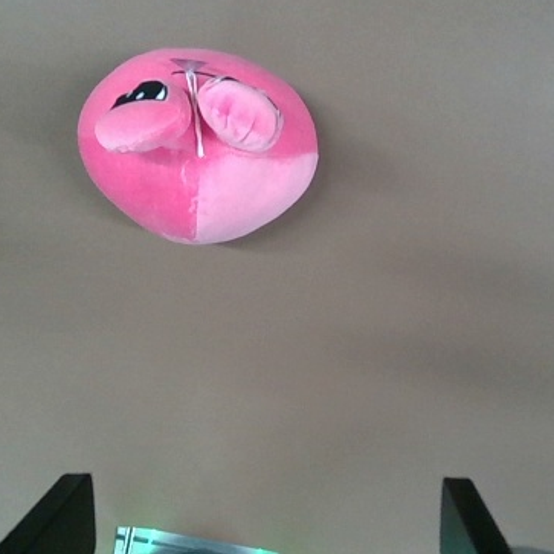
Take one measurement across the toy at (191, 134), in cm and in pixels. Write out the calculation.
Real span ≈ 16.2 cm
Endpoints: (120, 64), (274, 217)
Apparent span = sqrt((274 - 120)^2 + (217 - 64)^2) = 217 px
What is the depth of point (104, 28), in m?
0.506
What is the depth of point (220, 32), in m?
0.511
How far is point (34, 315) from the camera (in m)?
0.595
